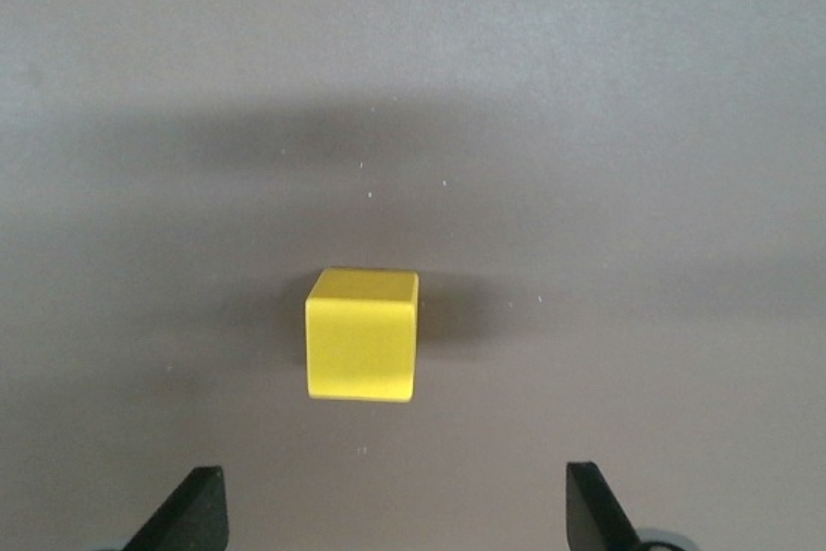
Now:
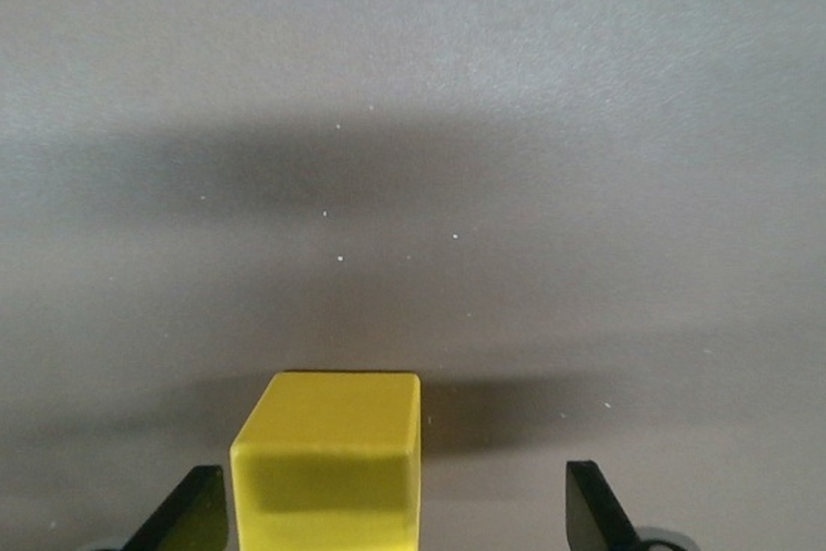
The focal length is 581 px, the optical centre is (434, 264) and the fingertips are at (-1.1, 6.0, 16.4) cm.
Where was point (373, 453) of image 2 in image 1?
[390, 308]
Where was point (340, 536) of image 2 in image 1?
[368, 358]
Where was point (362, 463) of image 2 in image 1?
[384, 314]
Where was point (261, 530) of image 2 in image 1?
[321, 353]
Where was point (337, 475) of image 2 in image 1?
[368, 320]
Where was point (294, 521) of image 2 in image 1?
[340, 347]
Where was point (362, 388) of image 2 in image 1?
[381, 278]
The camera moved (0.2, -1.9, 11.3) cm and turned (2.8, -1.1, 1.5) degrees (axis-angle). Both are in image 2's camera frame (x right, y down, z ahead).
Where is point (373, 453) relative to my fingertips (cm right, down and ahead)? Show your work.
Match in image 1: (390, 308)
Lens distortion: small
Corrected for the turn = (390, 308) rotated by (-2.8, 1.1, -1.5) degrees = (403, 338)
Parallax in y = 338 - 453 = -115 px
Pixels from centre = 338 - 264 = 74 px
Depth = (focal length · move down - pixels from centre · move ahead) / parallax = (581 · (-1.9) - 74 · 11.3) / (-115) = (-1103.9 - 836.2) / (-115) = -1940.1 / (-115) = 16.9 cm
Right of the camera = (x - centre x) · depth / focal length = (373 - 434) · 16.9 / 581 = -1.8 cm
Down from the camera = (y - centre y) · depth / focal length = (453 - 264) · 16.9 / 581 = 5.5 cm
Offset = (right, down, depth) - fingertips = (-1.8, 5.5, 16.9) - (-1.1, 6.0, 16.4) = (-0.7, -0.5, 0.5) cm
Would closing now pinch that exact spot? maybe
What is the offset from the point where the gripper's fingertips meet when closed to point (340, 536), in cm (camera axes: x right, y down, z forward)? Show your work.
Match in image 1: (368, 358)
Lens distortion: small
Corrected for the turn = (368, 358) rotated by (-2.8, 1.1, -1.5) degrees = (382, 389)
Parallax in y = 389 - 536 = -147 px
Pixels from centre = 389 - 264 = 125 px
Depth = (focal length · move down - pixels from centre · move ahead) / parallax = (581 · (-1.9) - 125 · 11.3) / (-147) = (-1103.9 - 1412.5) / (-147) = -2516.4 / (-147) = 17.1 cm
Right of the camera = (x - centre x) · depth / focal length = (340 - 434) · 17.1 / 581 = -2.8 cm
Down from the camera = (y - centre y) · depth / focal length = (536 - 264) · 17.1 / 581 = 8.0 cm
Offset = (right, down, depth) - fingertips = (-2.8, 8.0, 17.1) - (-1.1, 6.0, 16.4) = (-1.7, 2.0, 0.7) cm
Would closing now pinch that exact spot? no
